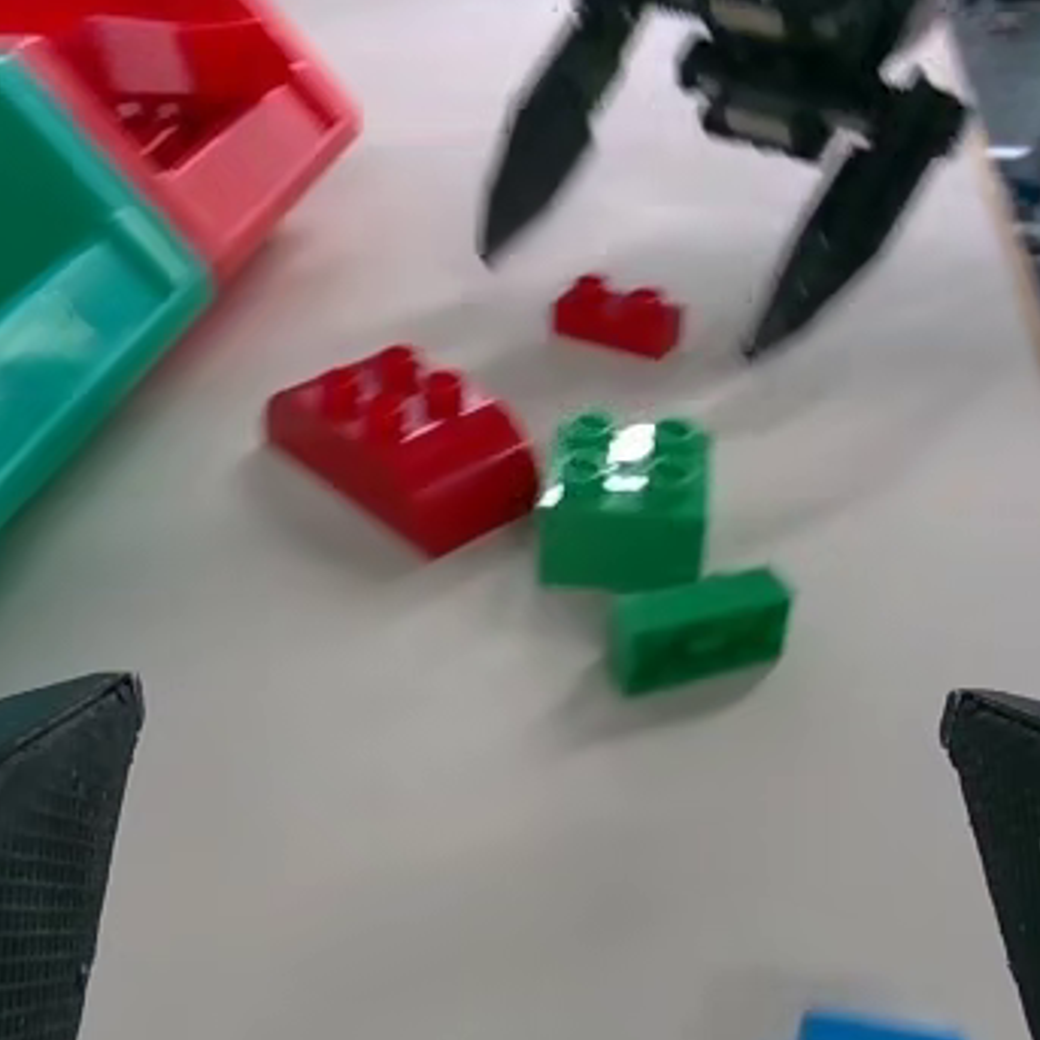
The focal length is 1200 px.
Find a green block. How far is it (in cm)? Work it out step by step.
Location: (626, 492)
Edge pixels: (541, 498), (708, 508)
Apparent span = sqrt((708 - 541)**2 + (508 - 498)**2) = 167 px
Physical span ~ 3.1 cm
Distance = focal length * physical span / apparent span = 1200 * 3.1 / 167 = 22.3 cm
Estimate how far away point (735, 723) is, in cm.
20.3
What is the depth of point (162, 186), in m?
0.28
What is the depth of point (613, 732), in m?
0.20
